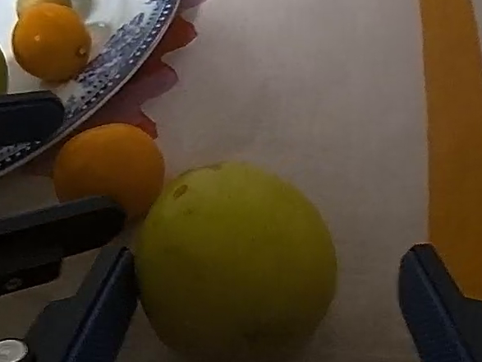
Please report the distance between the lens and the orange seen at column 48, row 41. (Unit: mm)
187 millimetres

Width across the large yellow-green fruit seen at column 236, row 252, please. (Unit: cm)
4.5 centimetres

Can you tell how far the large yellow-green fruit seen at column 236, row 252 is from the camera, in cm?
10.0 centimetres

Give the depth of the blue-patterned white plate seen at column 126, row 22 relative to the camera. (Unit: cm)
21.1 centimetres

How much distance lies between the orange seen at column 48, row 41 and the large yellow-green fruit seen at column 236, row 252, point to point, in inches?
5.2 inches

